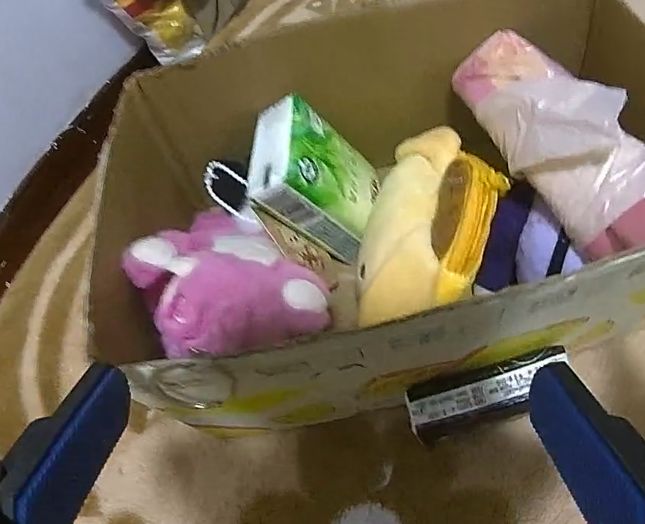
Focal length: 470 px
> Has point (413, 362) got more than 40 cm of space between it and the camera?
No
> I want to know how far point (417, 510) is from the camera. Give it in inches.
Approx. 7.3 in
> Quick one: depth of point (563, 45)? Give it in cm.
Approx. 21.5 cm
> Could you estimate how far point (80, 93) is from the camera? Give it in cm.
Approx. 104.2 cm
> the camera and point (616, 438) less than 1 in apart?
No
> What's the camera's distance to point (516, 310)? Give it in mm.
Approx. 127 mm
